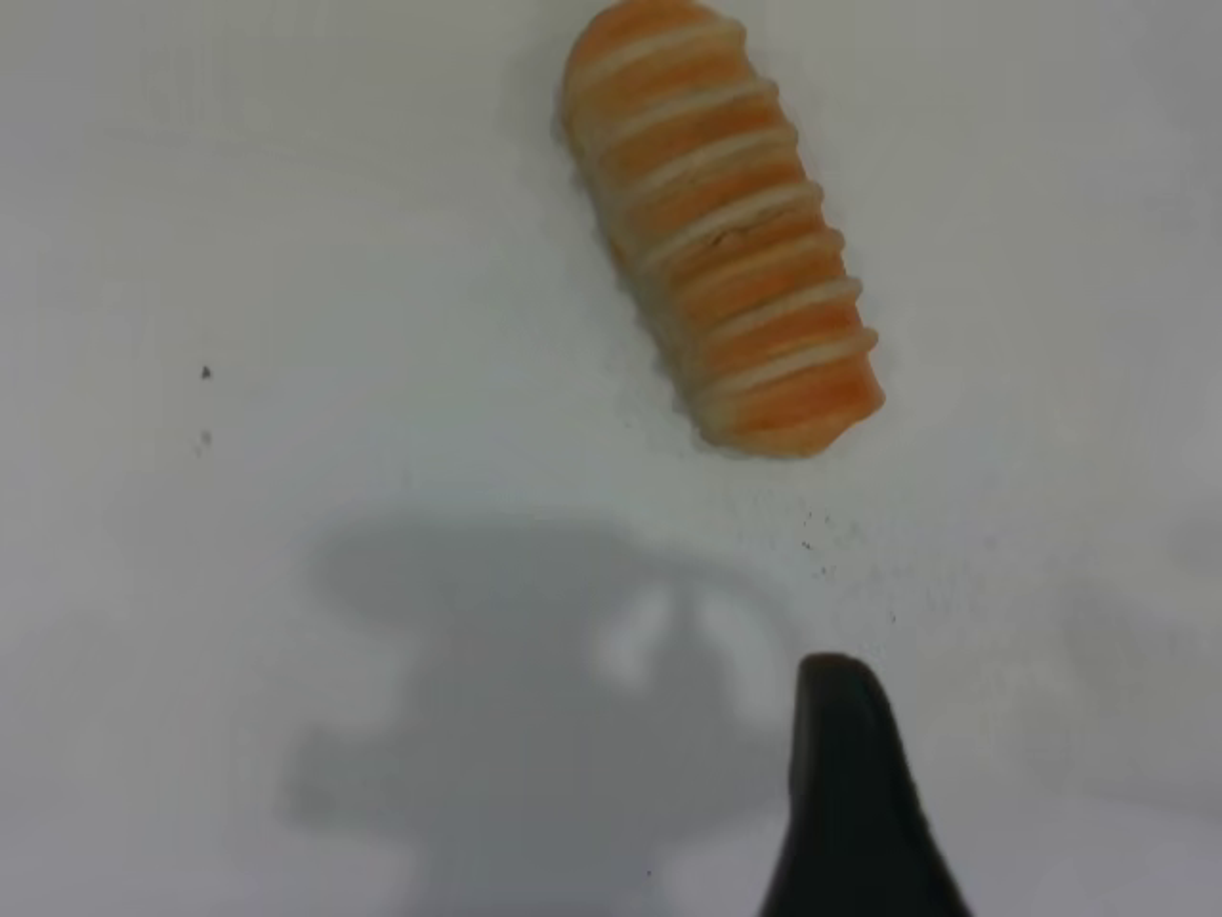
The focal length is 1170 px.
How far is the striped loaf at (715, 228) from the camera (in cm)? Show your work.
True size ≈ 5.8 cm
Opposite edges: (623, 269), (815, 184)
Size in pixels = √((815 - 623)² + (269 - 184)²) = 210 px
Depth = focal length · true size / size in pixels = 1170 · 5.8 / 210 = 32.3 cm
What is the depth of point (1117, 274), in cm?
38.3
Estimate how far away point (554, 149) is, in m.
0.363
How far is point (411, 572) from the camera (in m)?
0.342
